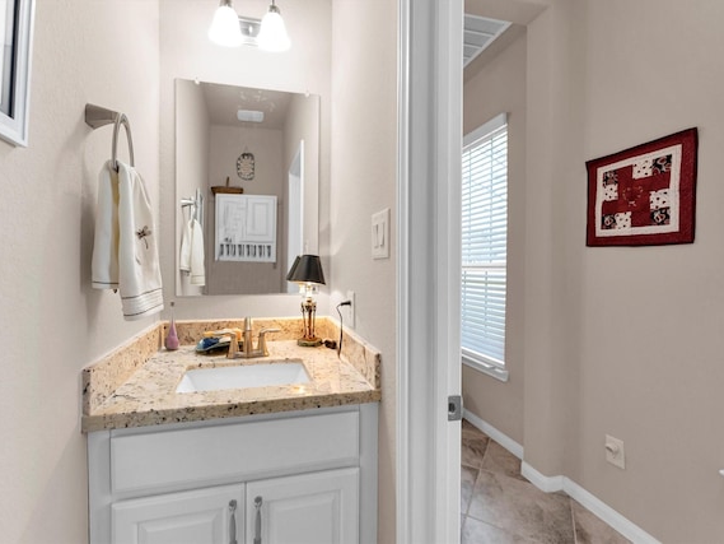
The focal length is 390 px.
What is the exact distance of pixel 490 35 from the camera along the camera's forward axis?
2624mm

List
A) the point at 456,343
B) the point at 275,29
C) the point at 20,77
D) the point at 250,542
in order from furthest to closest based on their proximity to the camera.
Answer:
1. the point at 275,29
2. the point at 250,542
3. the point at 456,343
4. the point at 20,77

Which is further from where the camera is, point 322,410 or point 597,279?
point 597,279

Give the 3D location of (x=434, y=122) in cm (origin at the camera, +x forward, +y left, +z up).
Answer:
(95, -17, 36)

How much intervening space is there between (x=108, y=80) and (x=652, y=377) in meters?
2.35

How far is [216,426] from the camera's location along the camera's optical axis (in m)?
1.12

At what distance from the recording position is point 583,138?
211 centimetres

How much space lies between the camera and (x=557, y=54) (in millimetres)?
2100

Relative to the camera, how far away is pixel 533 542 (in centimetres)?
176

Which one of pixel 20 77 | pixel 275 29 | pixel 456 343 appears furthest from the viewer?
pixel 275 29

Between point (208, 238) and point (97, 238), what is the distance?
33.1 inches

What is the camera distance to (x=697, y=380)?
5.12 ft

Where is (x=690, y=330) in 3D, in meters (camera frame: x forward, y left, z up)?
(1.59, -1.32, -0.24)

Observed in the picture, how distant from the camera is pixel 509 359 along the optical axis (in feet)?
8.68

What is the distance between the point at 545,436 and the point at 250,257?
183 centimetres

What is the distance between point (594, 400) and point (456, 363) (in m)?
1.51

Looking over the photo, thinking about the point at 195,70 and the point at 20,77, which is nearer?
the point at 20,77

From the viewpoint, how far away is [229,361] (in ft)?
5.02

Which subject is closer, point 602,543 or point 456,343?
point 456,343

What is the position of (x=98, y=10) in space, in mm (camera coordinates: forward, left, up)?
(1052, 706, 699)

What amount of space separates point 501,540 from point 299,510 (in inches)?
43.5

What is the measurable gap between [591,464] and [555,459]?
0.17 m

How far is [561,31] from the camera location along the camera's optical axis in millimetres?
2106
